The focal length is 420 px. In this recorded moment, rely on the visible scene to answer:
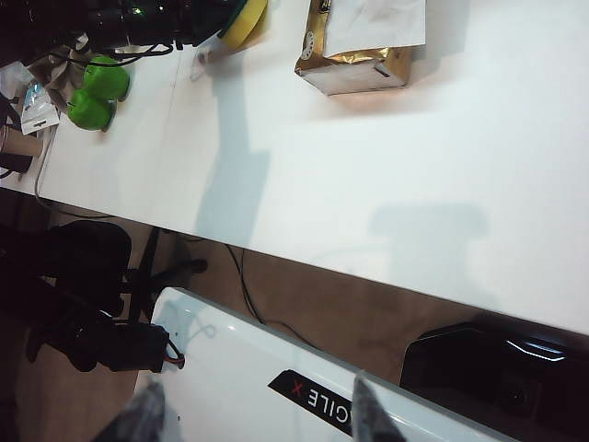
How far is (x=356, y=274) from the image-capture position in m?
0.38

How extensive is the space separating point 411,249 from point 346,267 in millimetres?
70

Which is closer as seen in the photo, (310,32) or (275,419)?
(310,32)

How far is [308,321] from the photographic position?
4.850ft

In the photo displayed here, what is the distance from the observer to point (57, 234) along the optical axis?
1771 mm

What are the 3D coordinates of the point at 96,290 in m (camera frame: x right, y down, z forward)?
(-0.863, 0.300, 1.781)

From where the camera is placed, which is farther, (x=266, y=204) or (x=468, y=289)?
(x=266, y=204)

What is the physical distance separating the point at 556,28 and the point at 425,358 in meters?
0.88

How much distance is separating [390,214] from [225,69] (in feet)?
1.19

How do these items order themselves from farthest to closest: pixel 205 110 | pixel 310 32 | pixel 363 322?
pixel 363 322, pixel 205 110, pixel 310 32

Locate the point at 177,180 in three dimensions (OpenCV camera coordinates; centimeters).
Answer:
(-18.9, -6.0, 64.6)

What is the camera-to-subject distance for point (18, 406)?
11.191 ft

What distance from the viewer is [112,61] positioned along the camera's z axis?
831 mm

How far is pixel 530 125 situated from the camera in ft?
0.98

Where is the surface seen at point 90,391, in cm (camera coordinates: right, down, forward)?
(-123.7, 101.8, 248.7)

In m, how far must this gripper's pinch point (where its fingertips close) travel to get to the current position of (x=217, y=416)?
0.45

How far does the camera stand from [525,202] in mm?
295

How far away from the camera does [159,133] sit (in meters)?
0.72

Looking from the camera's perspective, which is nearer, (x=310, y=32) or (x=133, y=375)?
(x=310, y=32)

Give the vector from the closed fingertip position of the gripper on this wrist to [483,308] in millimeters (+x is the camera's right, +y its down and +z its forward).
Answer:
(142, 27, 208)

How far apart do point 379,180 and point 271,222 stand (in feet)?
0.48

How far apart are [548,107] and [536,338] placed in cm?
78.8

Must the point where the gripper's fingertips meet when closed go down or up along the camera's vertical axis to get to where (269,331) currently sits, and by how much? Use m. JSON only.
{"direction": "down", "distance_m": 0.087}

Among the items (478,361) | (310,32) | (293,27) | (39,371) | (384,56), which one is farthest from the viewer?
(39,371)

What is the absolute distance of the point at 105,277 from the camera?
181.0 cm

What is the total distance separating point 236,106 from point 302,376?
0.35 meters

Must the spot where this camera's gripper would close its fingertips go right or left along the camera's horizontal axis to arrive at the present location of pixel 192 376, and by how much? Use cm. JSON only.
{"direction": "left", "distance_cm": 12.7}
